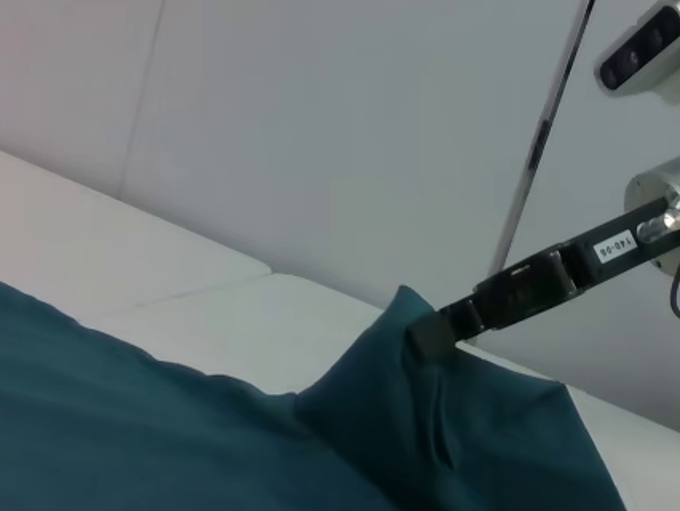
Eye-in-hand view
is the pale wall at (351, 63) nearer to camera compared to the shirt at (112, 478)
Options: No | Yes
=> No
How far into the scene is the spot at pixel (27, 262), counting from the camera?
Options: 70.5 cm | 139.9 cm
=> 70.5 cm
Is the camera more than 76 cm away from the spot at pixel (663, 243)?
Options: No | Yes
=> No
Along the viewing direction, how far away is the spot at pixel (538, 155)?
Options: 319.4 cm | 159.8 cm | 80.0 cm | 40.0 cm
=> 80.0 cm
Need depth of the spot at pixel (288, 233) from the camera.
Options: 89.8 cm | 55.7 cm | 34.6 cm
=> 89.8 cm
